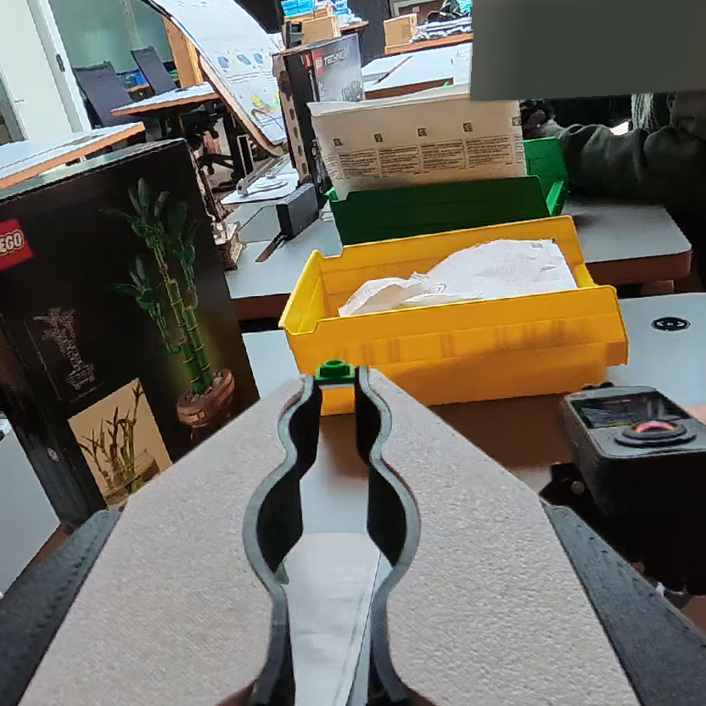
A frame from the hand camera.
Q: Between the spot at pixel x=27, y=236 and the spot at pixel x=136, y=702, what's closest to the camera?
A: The spot at pixel x=136, y=702
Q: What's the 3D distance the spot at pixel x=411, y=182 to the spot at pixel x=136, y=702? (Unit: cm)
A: 89.1 cm
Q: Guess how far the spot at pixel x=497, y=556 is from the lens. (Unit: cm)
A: 8.5 cm
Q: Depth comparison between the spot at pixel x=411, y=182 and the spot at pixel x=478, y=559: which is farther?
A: The spot at pixel x=411, y=182
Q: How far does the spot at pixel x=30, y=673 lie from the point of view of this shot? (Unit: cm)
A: 6.8 cm
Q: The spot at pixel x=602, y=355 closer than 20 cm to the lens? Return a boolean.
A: False
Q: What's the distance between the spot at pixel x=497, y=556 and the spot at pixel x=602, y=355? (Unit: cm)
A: 54.5 cm
